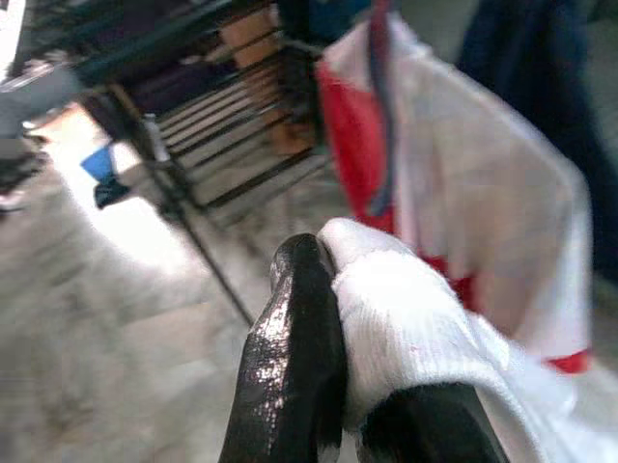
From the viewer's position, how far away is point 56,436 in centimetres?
99.4

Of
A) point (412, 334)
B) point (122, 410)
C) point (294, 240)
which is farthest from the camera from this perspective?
point (122, 410)

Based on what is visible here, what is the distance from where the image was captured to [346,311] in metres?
0.06

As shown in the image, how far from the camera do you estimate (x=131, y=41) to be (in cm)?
26.8

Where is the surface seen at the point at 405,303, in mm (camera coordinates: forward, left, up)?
(61, -14, -11)

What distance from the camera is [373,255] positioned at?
69 mm

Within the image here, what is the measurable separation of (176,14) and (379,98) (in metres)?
0.18

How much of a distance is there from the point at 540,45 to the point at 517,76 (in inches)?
1.16

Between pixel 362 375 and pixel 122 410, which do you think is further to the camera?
pixel 122 410

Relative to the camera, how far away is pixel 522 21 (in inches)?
13.29

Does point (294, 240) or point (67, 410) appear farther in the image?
point (67, 410)

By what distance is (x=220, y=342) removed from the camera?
1046 millimetres

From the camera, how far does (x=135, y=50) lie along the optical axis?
0.889ft

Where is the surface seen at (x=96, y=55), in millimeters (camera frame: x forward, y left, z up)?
(264, 147, 120)

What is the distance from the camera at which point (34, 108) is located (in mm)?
259

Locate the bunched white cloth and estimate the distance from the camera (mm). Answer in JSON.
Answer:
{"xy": [406, 308], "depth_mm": 60}

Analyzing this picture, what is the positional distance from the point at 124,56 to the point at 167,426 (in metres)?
0.91

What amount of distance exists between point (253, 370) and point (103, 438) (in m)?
1.13
